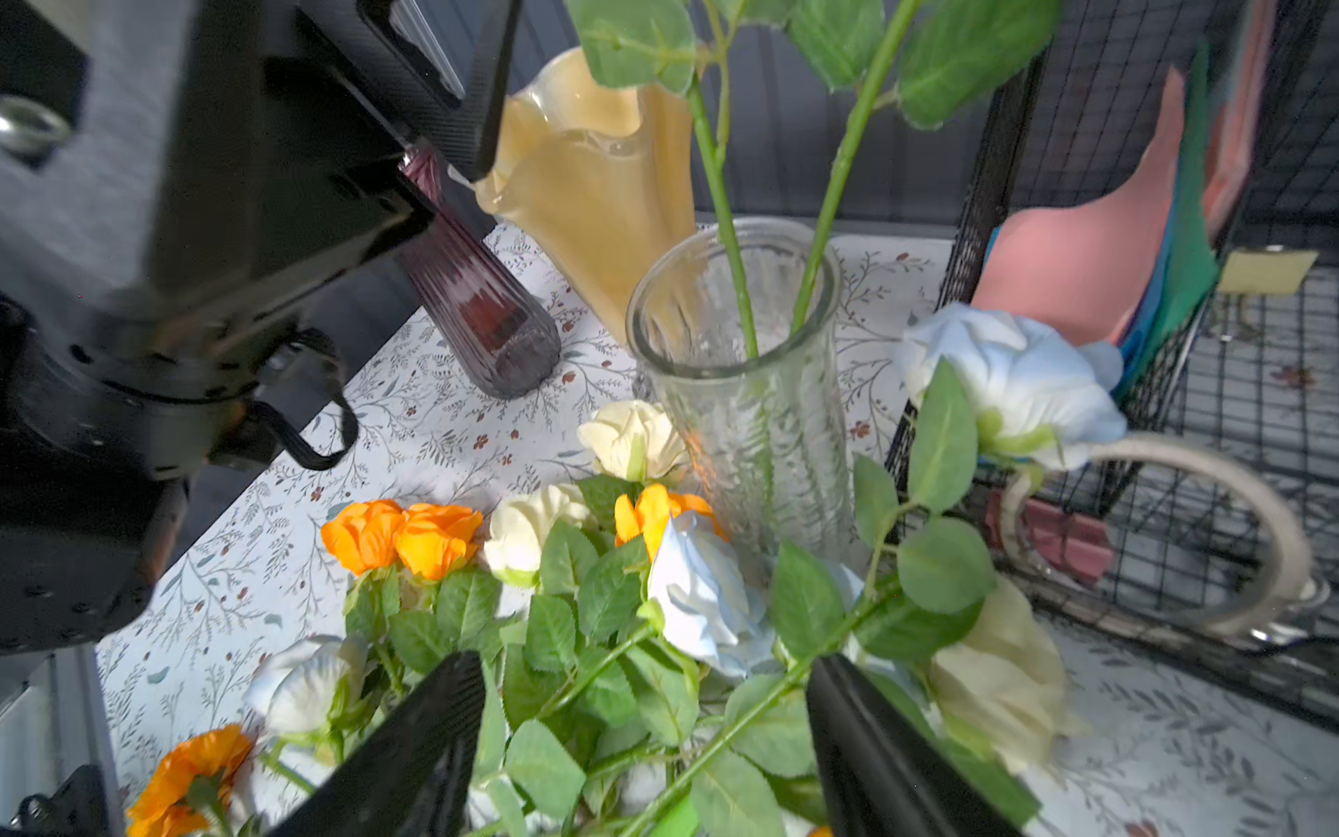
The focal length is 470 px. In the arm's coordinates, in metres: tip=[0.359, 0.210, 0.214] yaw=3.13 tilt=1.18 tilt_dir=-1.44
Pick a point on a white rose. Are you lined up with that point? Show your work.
White rose: at (1043, 381)
Where the gripper would land if lowered straight down: (775, 763)
Error right in the image ≈ 0.136 m
Error up in the image ≈ 0.106 m
Image right, in the arm's axes = (cos(yaw), sin(yaw)) = (cos(3.13), sin(3.13)) = (-1.000, 0.012)
Image up, in the arm's axes = (-sin(yaw), cos(yaw)) = (-0.012, -1.000)
Move = error right × image right + error up × image up = 0.136 × (-1.000, 0.012) + 0.106 × (-0.012, -1.000) = (-0.137, -0.104) m
New position = tip + move = (0.359, 0.210) + (-0.137, -0.104) = (0.222, 0.106) m
Distance to move = √((-0.137)² + (-0.104)²) = 0.172 m
Lined up (within 0.02 m)? 0.172 ≥ 0.02, so no
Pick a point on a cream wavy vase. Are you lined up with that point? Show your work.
Cream wavy vase: at (588, 181)
Where the gripper would land if lowered straight down: (775, 763)
Error right in the image ≈ -0.027 m
Error up in the image ≈ 0.192 m
Image right, in the arm's axes = (cos(yaw), sin(yaw)) = (cos(3.13), sin(3.13)) = (-1.000, 0.012)
Image up, in the arm's axes = (-sin(yaw), cos(yaw)) = (-0.012, -1.000)
Move = error right × image right + error up × image up = -0.027 × (-1.000, 0.012) + 0.192 × (-0.012, -1.000) = (0.025, -0.192) m
New position = tip + move = (0.359, 0.210) + (0.025, -0.192) = (0.384, 0.018) m
Distance to move = √(0.025² + (-0.192)²) = 0.194 m
Lined up (within 0.02 m)? 0.194 ≥ 0.02, so no
